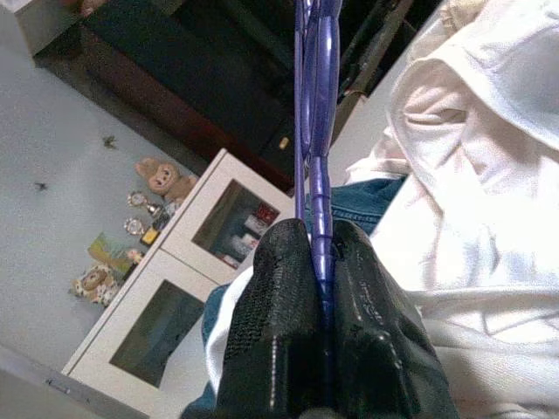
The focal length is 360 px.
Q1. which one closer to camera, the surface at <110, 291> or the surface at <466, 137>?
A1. surface at <466, 137>

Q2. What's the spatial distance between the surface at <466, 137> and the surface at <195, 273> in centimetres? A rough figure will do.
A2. 90

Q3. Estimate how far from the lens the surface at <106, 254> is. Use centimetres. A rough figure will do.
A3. 117

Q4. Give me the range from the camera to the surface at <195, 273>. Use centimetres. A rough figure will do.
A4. 102

